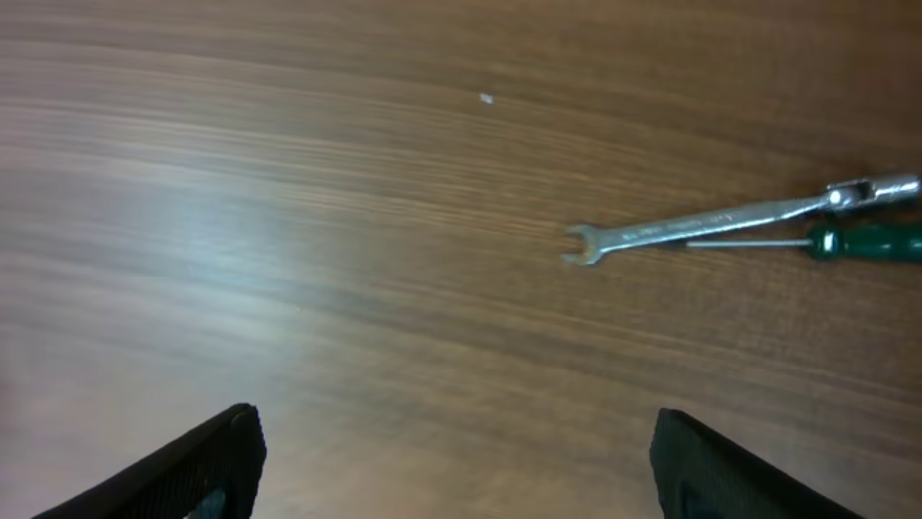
Relative to my fingers, the green handle is on my right.
Measured from the fingertips, the silver wrench is 8.7 inches away.
The axial distance from the jaws to the green handle is 4.6 inches.
